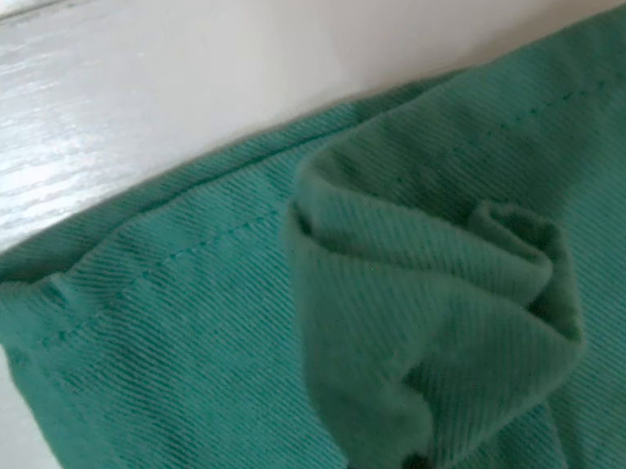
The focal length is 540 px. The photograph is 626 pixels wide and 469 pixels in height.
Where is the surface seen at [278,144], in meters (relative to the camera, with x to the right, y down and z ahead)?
(-0.007, -0.020, 0.125)

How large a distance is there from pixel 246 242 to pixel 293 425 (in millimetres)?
44

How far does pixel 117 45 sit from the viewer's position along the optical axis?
119 millimetres

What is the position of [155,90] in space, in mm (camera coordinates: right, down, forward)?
(-33, -30, 122)

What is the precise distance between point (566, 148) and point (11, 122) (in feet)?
0.400

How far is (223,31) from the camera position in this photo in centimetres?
11.8

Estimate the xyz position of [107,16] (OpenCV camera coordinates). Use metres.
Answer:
(-0.042, -0.043, 0.117)

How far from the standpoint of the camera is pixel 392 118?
0.376 ft

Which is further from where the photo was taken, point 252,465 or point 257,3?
point 252,465

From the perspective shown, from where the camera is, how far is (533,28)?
11.9cm

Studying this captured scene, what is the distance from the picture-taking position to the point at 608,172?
0.119 metres

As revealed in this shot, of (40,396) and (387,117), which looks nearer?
(387,117)

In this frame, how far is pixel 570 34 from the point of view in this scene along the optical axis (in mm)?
110

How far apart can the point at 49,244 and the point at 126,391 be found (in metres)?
0.036

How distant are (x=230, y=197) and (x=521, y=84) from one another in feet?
0.229

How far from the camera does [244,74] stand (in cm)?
12.2

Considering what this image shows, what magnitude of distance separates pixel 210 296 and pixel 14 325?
0.042 m

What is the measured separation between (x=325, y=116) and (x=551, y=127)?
0.170 ft

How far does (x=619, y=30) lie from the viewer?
0.110 metres

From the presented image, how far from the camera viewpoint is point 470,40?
0.120 metres
